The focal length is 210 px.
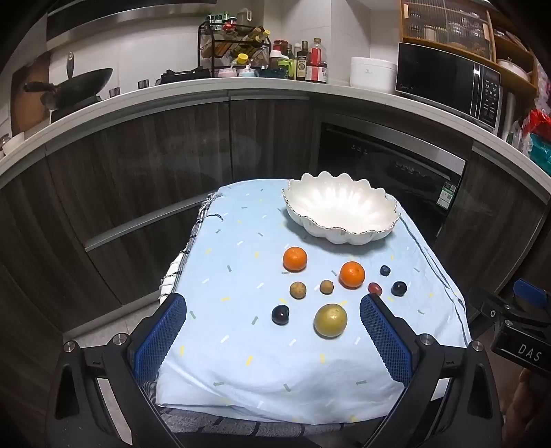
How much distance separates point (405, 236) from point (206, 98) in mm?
677

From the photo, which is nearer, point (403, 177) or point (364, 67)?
point (403, 177)

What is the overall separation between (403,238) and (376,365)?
13.20 inches

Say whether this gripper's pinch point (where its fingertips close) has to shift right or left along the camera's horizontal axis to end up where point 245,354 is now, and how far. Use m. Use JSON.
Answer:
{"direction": "left", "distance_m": 0.037}

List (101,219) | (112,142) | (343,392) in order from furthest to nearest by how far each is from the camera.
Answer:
(101,219)
(112,142)
(343,392)

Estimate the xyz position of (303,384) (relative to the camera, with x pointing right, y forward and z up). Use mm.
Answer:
(40, 224, -195)

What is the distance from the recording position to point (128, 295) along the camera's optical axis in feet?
2.234

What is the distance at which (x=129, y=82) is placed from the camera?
0.659 meters

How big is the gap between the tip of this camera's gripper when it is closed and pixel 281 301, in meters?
0.214

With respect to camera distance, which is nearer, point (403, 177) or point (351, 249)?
point (351, 249)

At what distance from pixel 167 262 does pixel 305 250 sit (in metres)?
0.567

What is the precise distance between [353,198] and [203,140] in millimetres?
487

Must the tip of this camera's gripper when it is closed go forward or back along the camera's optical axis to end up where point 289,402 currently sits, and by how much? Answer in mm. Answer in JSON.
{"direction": "forward", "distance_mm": 74}

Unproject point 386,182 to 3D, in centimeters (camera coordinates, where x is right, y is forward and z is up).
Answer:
(41.3, 66.8, 18.7)

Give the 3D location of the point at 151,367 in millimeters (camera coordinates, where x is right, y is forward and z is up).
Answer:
(-49, 63, -54)

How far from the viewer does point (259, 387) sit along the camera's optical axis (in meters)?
0.220

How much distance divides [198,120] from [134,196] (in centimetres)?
30.2

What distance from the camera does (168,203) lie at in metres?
0.634

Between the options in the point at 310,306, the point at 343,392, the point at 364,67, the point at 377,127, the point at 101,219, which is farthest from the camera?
the point at 364,67

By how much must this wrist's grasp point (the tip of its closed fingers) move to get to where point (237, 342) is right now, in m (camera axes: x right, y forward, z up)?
(-0.049, 0.140, -0.118)

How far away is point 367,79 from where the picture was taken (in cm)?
71.5

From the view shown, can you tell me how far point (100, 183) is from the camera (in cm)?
44.5

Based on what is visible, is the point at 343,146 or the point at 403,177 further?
the point at 343,146

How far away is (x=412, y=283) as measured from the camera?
13.65 inches

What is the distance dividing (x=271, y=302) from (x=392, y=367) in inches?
10.73

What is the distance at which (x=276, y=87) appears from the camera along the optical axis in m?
0.606

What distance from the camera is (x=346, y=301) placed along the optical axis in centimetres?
32.8
